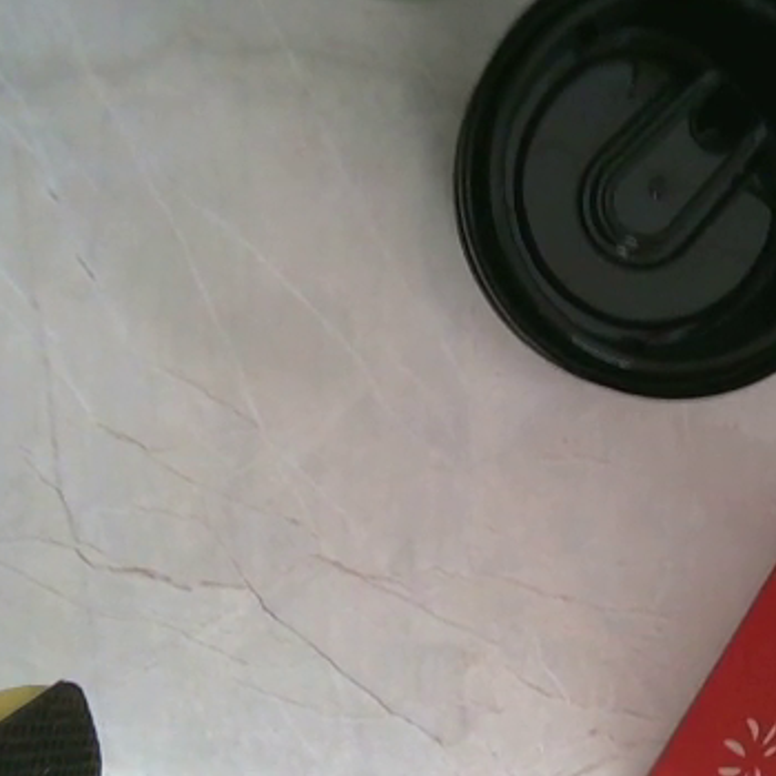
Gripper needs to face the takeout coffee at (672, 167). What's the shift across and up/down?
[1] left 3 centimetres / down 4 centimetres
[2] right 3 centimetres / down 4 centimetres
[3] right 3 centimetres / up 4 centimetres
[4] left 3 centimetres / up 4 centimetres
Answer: 3
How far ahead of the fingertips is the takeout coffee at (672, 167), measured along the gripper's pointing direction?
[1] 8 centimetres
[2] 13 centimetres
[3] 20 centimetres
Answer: 2
